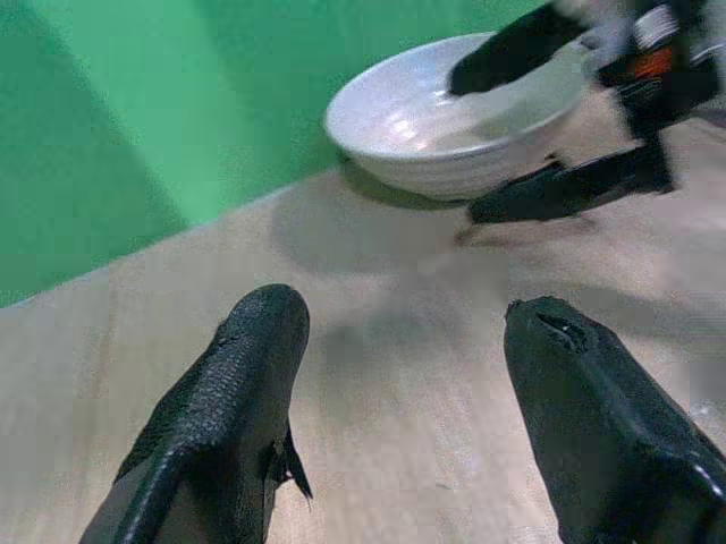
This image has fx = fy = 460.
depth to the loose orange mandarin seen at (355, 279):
not in frame
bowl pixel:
(454, 125)
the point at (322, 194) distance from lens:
363mm
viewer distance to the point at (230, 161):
371mm
